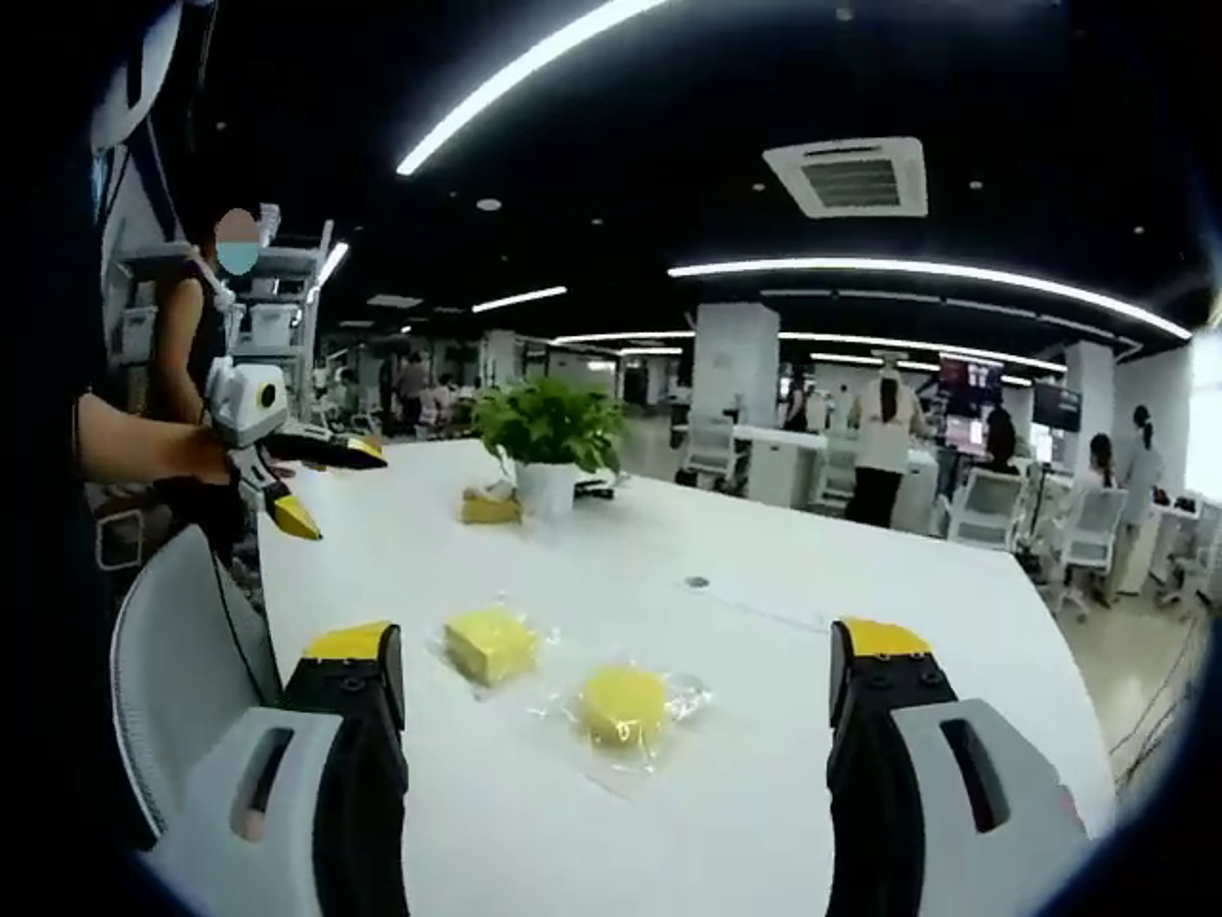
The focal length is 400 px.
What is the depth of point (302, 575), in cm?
49.0
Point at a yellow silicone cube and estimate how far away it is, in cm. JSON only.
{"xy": [489, 644], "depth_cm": 36.7}
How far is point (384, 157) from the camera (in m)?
1.98
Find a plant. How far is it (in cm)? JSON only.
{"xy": [545, 421], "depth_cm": 85.6}
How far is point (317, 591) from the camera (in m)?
0.46
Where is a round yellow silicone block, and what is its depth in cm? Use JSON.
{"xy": [621, 696], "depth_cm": 31.3}
